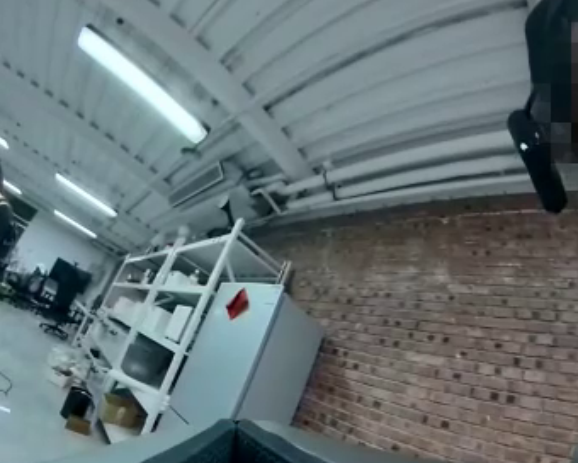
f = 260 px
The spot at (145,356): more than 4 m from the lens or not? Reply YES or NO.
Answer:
NO
